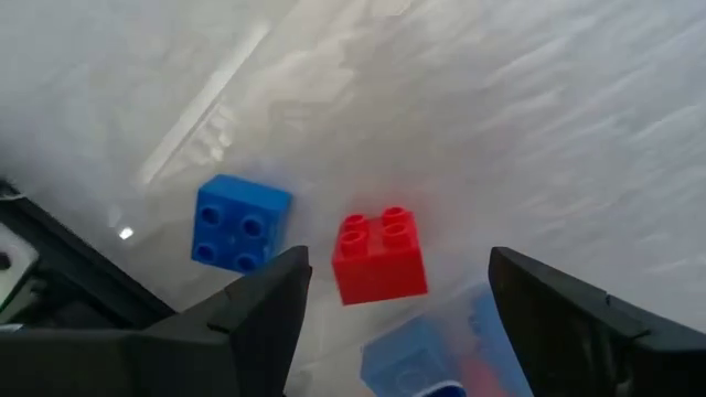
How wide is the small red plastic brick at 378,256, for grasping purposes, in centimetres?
About 3.0 cm across.
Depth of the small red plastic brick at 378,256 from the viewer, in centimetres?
12.2 cm or so.
